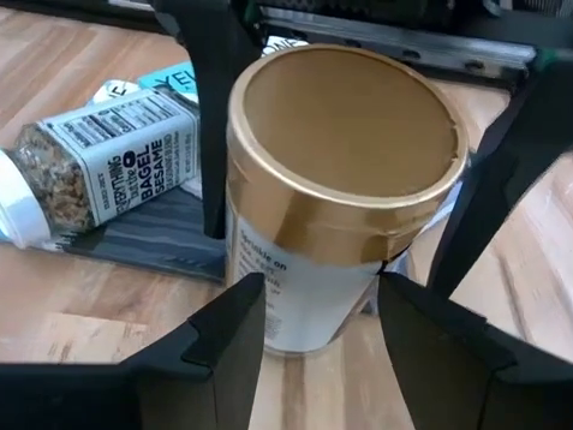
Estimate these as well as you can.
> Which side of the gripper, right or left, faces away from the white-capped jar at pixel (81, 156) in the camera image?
right
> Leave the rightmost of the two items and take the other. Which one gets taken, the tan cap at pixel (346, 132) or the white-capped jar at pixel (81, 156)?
the white-capped jar
